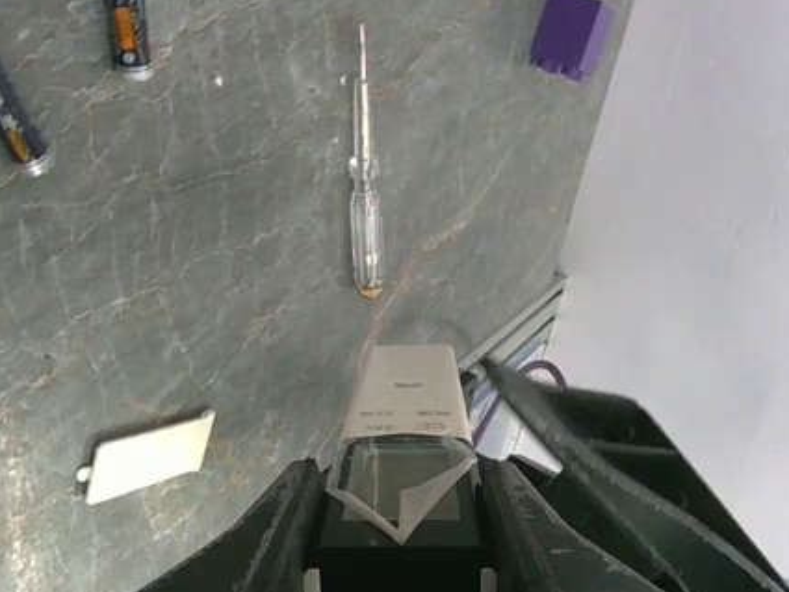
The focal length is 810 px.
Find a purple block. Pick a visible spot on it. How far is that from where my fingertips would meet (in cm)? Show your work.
Where the fingertips would meet: pixel (399, 470), depth: about 14.9 cm
Purple block: pixel (574, 19), depth: about 45.4 cm
Ahead = object depth - fingertip depth = 45.4 - 14.9 = 30.5 cm
Right of the fingertips: about 9.5 cm
Down from the fingertips: about -21.8 cm
Distance = sqrt(ahead^2 + right^2 + down^2) = sqrt(30.5^2 + 9.5^2 + (-21.8)^2) = 38.7 cm
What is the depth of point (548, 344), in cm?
79.6
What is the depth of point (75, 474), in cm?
27.0
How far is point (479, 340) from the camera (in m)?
0.62
